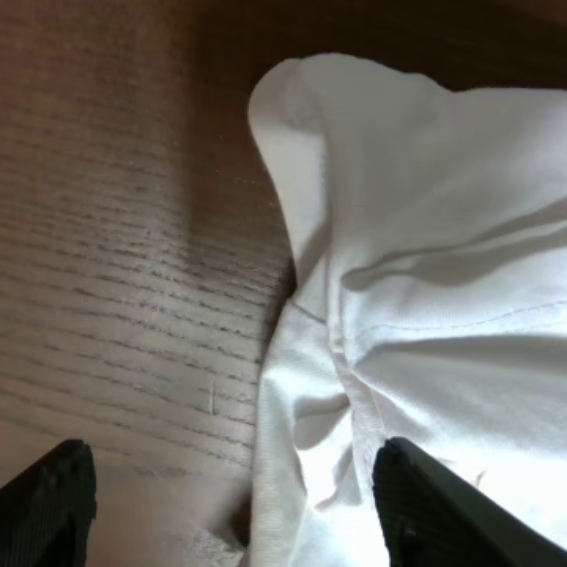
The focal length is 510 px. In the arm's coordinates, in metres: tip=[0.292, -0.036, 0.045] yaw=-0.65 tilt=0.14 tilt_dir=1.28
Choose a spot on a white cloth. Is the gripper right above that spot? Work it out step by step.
White cloth: pixel (506, 329)
Spot straight below the gripper: (242, 338)
Offset right in the image ≈ 0.070 m
Offset up in the image ≈ 0.008 m
Image right, in the arm's axes = (cos(yaw), sin(yaw)) = (cos(-0.65), sin(-0.65)) = (0.796, -0.605)
Image up, in the arm's axes = (-sin(yaw), cos(yaw)) = (0.605, 0.796)
Move = offset right * image right + offset up * image up = 0.070 * (0.796, -0.605) + 0.008 * (0.605, 0.796) = (0.061, -0.036) m
Target = tip + move = (0.292, -0.036) + (0.061, -0.036) = (0.353, -0.072) m
Length of the move = sqrt(0.061^2 + (-0.036)^2) = 0.071 m
Lined up (within 0.02 m)? 0.071 >= 0.02, so no
